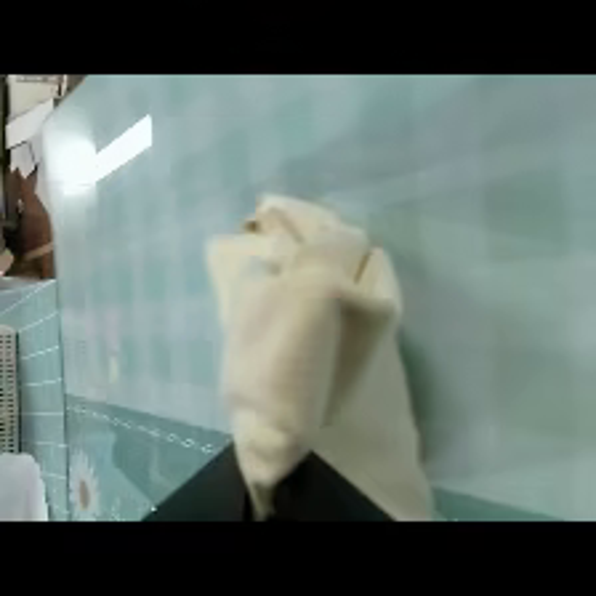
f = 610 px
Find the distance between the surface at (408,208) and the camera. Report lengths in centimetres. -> Approx. 31.3 cm.
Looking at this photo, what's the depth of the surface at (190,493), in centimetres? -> Approx. 14.4 cm.
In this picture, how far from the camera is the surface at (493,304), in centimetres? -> Approx. 27.7 cm.
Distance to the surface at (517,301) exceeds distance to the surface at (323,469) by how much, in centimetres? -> Approx. 10.8 cm.
